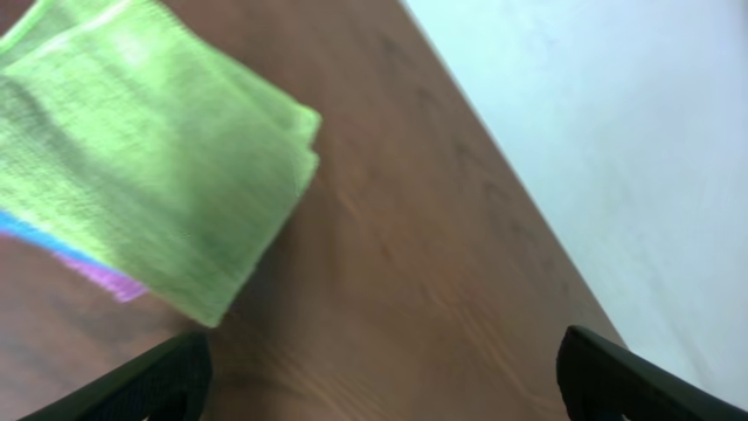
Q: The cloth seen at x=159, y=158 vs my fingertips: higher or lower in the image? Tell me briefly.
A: The cloth seen at x=159, y=158 is higher in the image.
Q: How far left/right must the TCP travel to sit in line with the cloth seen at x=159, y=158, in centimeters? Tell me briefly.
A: I'd say 12.2 cm left.
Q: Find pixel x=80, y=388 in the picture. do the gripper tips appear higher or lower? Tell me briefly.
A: In the picture, the gripper tips appear higher than pixel x=80, y=388.
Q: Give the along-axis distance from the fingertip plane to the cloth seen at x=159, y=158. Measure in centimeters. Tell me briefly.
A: That'd be 13.3 cm.
